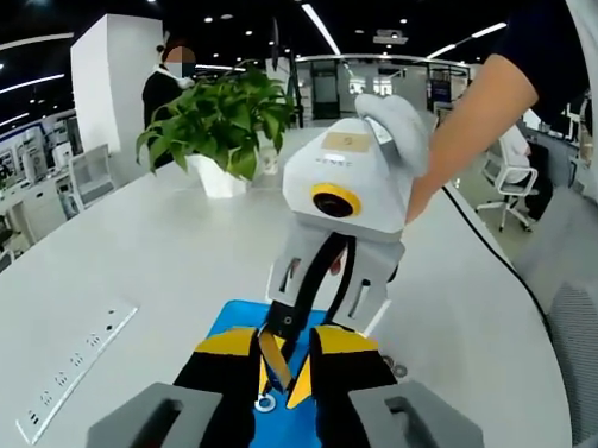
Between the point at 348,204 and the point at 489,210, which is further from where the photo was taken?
the point at 489,210

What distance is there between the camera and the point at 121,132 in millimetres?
2218

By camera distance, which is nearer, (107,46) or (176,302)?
(176,302)

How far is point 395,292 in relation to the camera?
0.308 meters

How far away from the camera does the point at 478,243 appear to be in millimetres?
376

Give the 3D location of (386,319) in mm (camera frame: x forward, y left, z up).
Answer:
(271, -105, -113)

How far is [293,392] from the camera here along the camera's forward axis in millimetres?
132

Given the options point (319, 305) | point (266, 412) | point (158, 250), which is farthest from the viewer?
point (158, 250)

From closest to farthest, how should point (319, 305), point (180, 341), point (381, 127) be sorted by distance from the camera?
point (381, 127), point (180, 341), point (319, 305)

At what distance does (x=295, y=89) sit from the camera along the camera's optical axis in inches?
67.93

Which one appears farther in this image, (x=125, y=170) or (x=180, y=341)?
(x=125, y=170)

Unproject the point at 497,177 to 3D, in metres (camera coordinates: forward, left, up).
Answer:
(1.507, -1.582, 0.345)

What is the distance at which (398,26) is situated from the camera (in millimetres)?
3752

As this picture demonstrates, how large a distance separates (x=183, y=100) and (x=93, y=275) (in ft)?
1.498

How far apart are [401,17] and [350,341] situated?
17.930 ft

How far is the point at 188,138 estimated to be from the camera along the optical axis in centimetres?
47.4

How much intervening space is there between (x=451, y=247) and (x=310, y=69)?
5.934m

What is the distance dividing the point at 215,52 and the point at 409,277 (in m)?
5.688

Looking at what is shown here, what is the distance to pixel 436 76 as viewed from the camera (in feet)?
14.917

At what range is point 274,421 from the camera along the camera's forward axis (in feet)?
0.560

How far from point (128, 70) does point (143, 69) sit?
0.822 feet

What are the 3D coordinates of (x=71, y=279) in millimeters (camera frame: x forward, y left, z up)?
(331, 439, -116)

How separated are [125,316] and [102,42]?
328.4 centimetres
